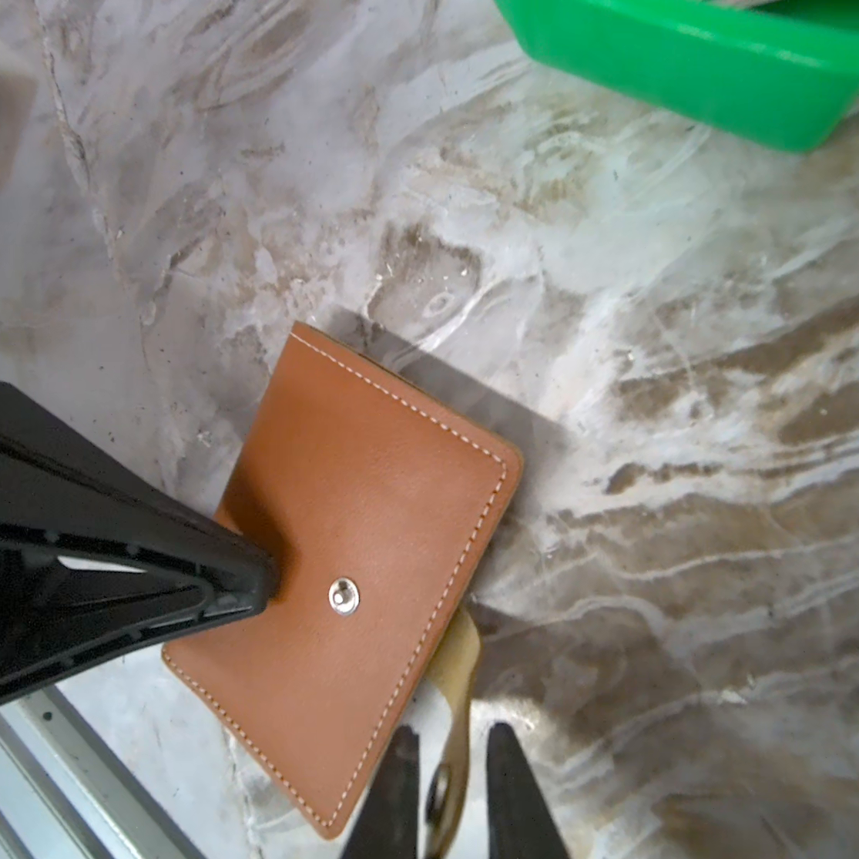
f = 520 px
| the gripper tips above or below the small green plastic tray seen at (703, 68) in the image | below |
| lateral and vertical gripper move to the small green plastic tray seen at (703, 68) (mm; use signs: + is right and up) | 46, 106 |
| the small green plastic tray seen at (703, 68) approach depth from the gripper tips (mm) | 55 |
